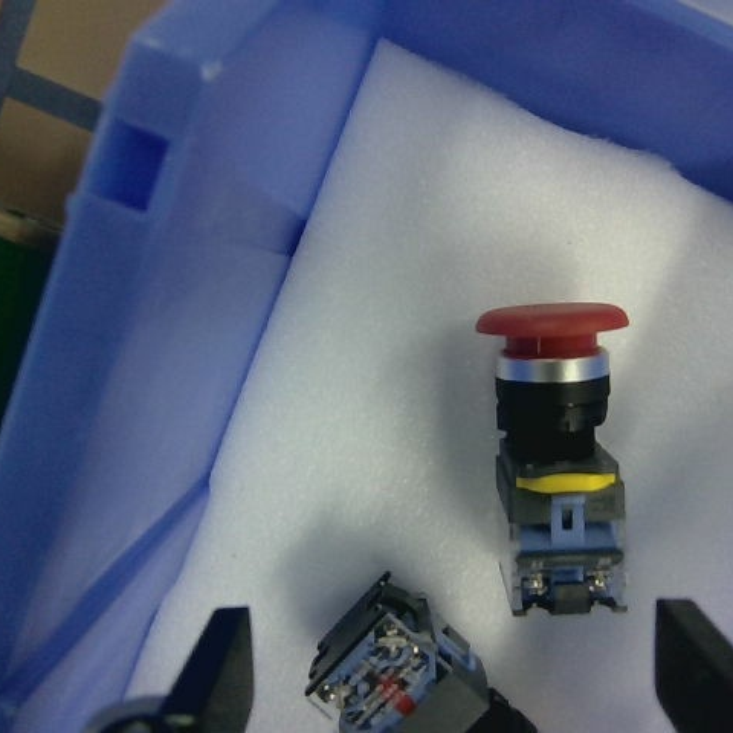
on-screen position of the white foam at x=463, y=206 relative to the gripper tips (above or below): above
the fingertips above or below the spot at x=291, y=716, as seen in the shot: above
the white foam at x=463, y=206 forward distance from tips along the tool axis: 6 centimeters
